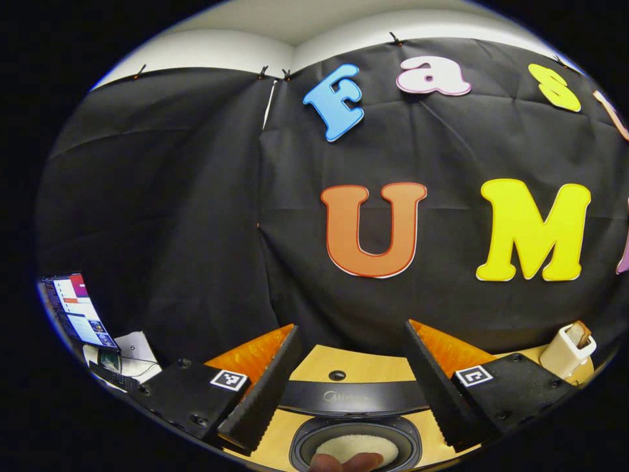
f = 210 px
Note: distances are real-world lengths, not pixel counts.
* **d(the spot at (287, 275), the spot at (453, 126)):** 74.3 centimetres
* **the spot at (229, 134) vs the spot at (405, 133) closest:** the spot at (405, 133)
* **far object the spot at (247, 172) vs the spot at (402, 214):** the spot at (247, 172)
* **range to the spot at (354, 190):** 56.8 centimetres
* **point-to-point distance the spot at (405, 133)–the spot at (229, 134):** 62.9 centimetres
